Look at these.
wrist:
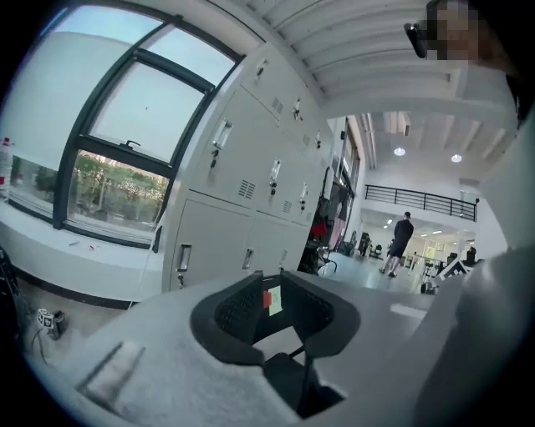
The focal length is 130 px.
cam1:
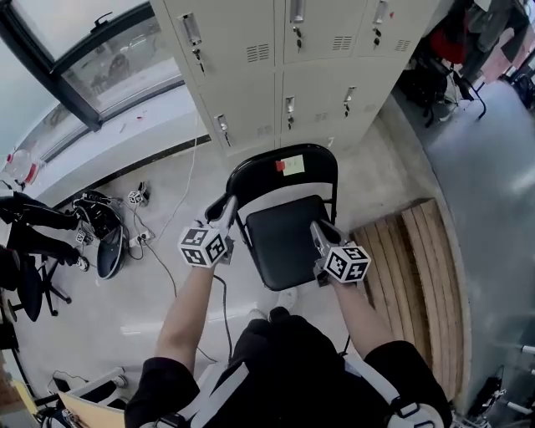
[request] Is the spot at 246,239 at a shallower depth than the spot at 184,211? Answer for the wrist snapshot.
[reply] no
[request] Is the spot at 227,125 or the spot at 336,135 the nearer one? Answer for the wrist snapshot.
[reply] the spot at 227,125
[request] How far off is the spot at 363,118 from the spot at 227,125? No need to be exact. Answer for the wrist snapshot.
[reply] 5699 mm
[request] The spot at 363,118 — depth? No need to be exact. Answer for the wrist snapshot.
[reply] 3418 mm
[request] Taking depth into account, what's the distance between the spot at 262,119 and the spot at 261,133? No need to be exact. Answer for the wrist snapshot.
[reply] 68 mm
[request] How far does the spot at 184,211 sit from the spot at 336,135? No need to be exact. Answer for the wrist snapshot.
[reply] 2868 mm
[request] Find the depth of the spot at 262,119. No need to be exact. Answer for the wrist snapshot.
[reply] 471 mm
